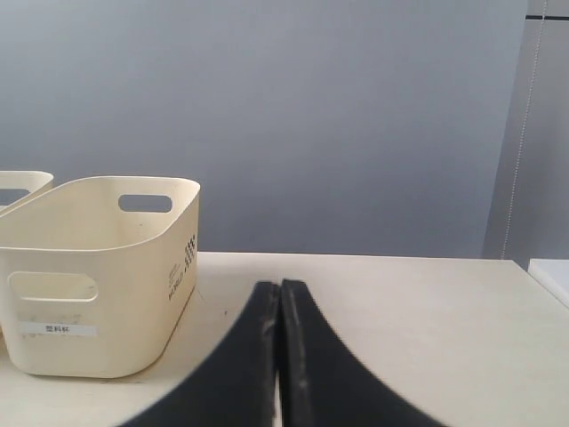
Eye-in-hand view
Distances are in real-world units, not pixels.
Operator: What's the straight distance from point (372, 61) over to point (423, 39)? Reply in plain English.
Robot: A straight line from point (372, 61) to point (423, 39) would be 10.2 cm long.
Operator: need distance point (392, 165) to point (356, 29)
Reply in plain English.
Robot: The Euclidean distance from point (392, 165) to point (356, 29) measures 28.0 cm.
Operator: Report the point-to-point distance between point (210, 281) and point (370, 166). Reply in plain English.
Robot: A straight line from point (210, 281) to point (370, 166) would be 45.8 cm long.
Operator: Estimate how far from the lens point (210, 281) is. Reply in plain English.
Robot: The depth of point (210, 281) is 62.2 cm.
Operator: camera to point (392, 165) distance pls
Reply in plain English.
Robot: Point (392, 165) sits 92.4 cm from the camera.
